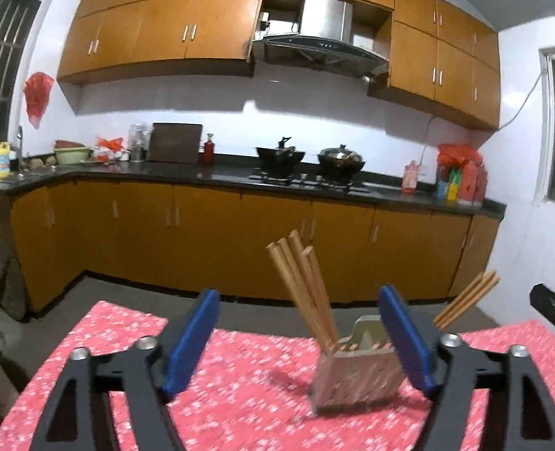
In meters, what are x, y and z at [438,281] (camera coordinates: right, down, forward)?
(1.148, 0.416, 1.586)

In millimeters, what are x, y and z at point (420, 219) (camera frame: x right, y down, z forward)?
(884, -37, 1437)

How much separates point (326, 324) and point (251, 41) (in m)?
1.60

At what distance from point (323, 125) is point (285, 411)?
1830 mm

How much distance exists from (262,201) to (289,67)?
109.5 centimetres

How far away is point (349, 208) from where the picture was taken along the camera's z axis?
1400mm

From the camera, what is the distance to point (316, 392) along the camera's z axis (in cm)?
30.0

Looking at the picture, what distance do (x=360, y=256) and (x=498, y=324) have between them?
132.0cm

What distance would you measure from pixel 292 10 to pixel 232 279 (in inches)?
78.49

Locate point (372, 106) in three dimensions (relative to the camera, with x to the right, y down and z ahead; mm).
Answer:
(719, -919, 1761)

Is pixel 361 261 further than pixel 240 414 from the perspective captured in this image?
Yes

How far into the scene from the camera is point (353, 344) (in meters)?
0.32

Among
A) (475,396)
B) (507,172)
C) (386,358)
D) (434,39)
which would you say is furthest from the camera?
(507,172)

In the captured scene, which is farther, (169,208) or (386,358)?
(169,208)

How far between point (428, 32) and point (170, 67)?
1856 millimetres

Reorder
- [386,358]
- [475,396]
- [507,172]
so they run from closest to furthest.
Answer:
[386,358] < [475,396] < [507,172]

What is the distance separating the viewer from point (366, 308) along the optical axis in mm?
1621

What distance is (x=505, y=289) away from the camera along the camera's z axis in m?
1.33

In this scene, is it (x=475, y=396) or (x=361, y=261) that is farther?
(x=361, y=261)

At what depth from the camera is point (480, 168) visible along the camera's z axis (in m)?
1.57

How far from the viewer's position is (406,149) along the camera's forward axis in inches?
73.10

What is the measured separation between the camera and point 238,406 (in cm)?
30.3

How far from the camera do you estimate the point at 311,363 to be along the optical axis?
401 mm
